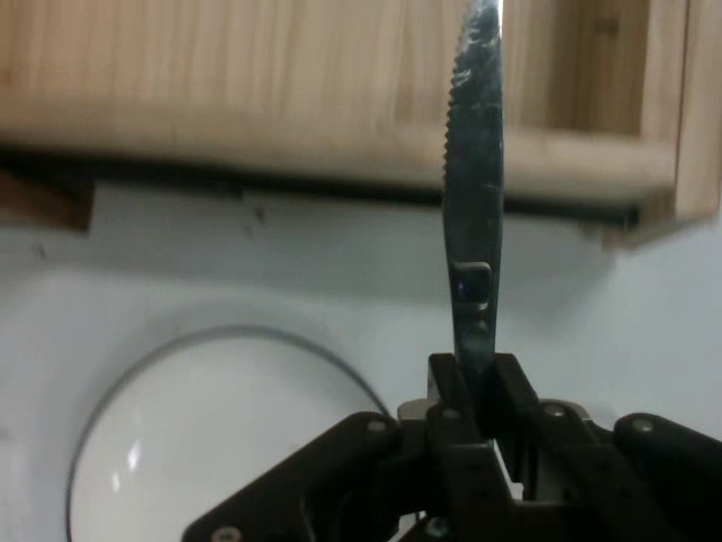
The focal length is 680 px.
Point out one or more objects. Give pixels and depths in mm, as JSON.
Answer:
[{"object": "serrated blade", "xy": [474, 171], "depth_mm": 167}, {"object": "plate", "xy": [214, 429], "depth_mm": 362}]

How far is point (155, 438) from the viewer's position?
14.18 inches

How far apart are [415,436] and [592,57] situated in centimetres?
26.1

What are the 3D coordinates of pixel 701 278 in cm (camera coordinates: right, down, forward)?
(17.5, 0.4, 35.5)

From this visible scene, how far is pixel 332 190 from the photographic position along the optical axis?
32.7 cm

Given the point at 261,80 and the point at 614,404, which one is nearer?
the point at 614,404

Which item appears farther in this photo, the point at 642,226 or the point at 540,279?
the point at 540,279

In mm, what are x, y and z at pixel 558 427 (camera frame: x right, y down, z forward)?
(37, 30, 130)

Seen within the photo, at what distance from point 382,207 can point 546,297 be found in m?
0.10

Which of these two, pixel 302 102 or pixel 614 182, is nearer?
pixel 614 182

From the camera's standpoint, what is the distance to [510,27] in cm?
36.8

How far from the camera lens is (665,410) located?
1.141 feet

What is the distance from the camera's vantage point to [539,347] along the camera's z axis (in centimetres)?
35.7

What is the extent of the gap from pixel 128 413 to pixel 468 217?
25.2cm

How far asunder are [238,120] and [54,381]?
0.19 meters

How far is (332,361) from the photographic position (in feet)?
1.15

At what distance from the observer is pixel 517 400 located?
146mm

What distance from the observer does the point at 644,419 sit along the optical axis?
13.5 centimetres
